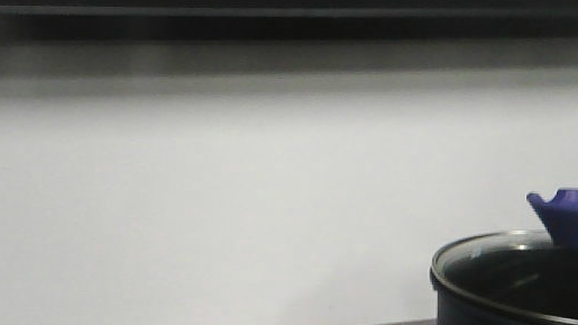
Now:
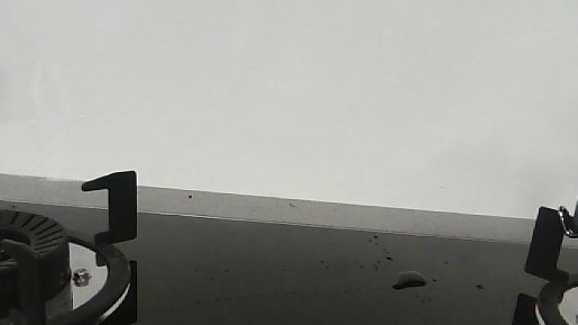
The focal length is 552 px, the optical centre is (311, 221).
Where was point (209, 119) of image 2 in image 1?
[90, 289]
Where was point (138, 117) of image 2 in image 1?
[13, 300]
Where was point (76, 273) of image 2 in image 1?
out of view
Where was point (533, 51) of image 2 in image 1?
[389, 176]
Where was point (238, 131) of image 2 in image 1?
[122, 293]
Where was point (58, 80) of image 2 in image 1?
out of view
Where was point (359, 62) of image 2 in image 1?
[232, 210]
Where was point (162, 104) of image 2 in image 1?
[37, 283]
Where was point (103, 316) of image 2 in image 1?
out of view
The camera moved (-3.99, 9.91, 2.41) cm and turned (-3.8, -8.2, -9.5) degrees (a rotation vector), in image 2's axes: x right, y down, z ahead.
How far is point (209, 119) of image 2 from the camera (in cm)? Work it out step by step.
In image 1: (90, 289)
Lens distortion: small
Corrected for the turn = (90, 289) rotated by (3.8, 8.2, 9.5) degrees = (173, 221)
Shift in y = 221 - 119 = 102 px
Pixels from centre = 221 - 221 = 0 px
Depth = (focal length · move down - pixels from centre · move ahead) / shift = (552 · 9.91 - 0 · 2.41) / 102 = (5470.32 - 0) / 102 = 5470.32 / 102 = 53.6 cm
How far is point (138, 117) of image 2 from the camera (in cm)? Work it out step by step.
In image 1: (13, 300)
Lens distortion: small
Corrected for the turn = (13, 300) rotated by (3.8, 8.2, 9.5) degrees = (104, 219)
Shift in y = 219 - 117 = 102 px
Pixels from centre = 219 - 221 = -2 px
Depth = (focal length · move down - pixels from centre · move ahead) / shift = (552 · 9.91 - (-2) · 2.41) / 102 = (5470.32 - (-4.82)) / 102 = 5475.14 / 102 = 53.7 cm
